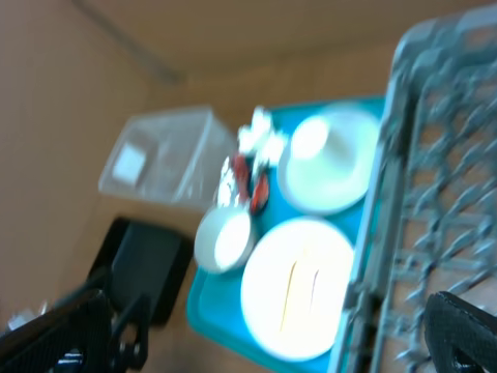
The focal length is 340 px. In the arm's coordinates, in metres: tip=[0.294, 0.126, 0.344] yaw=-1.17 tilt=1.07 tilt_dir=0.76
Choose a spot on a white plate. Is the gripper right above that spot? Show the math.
White plate: at (296, 338)
Going straight down, the gripper lands at: (446, 364)
Error right in the picture ≈ -0.177 m
Error up in the picture ≈ 0.035 m
Picture right, in the arm's axes = (cos(yaw), sin(yaw)) = (cos(-1.17), sin(-1.17)) = (0.390, -0.921)
Picture up, in the arm's axes = (-sin(yaw), cos(yaw)) = (0.921, 0.390)
Move = error right × picture right + error up × picture up = -0.177 × (0.390, -0.921) + 0.035 × (0.921, 0.390) = (-0.037, 0.177) m
Goal = tip + move = (0.294, 0.126) + (-0.037, 0.177) = (0.257, 0.303) m
Length of the move = √((-0.037)² + 0.177²) = 0.181 m
Lined up (within 0.02 m)? 0.181 ≥ 0.02, so no
